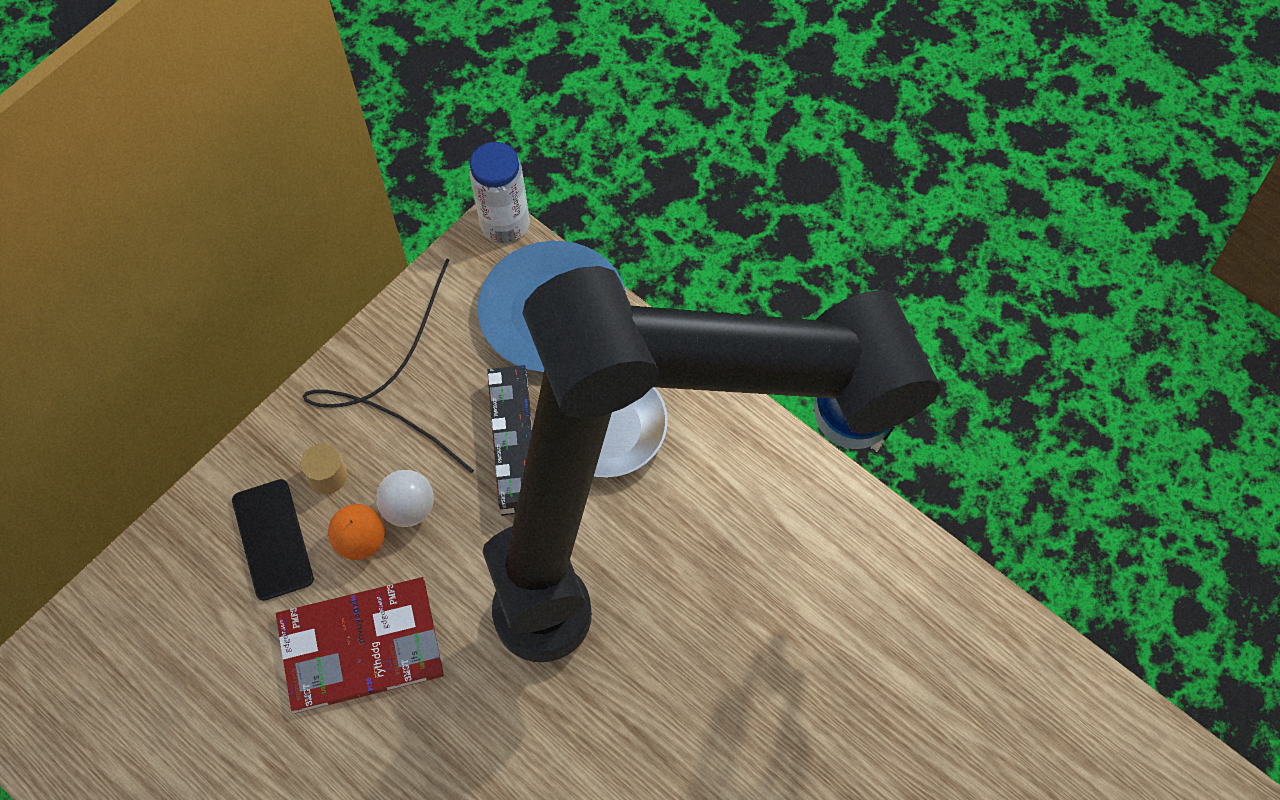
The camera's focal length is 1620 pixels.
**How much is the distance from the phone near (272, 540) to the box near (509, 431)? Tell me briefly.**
~31 centimetres

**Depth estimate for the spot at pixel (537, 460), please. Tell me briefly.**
The depth is 150 centimetres.

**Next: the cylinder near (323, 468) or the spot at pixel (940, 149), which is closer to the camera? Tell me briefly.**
The nearer one is the cylinder near (323, 468).

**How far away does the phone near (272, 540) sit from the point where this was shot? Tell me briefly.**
The phone near (272, 540) sits about 195 centimetres away.

